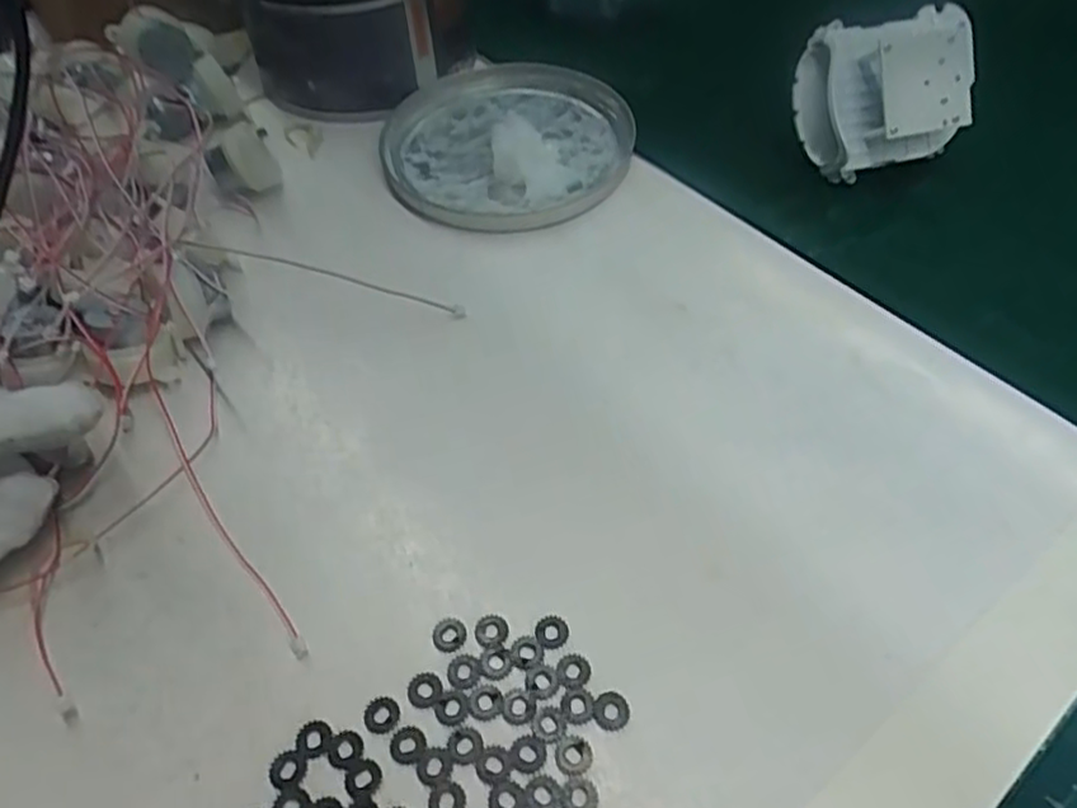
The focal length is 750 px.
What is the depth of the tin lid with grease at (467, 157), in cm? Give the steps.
Edge pixels: (379, 148), (634, 148)
Real size ≈ 13.7 cm
Size in the image = 634 − 379 = 255 px
Depth = focal length × real size / size in the image = 750 × 13.7 / 255 = 40.3 cm
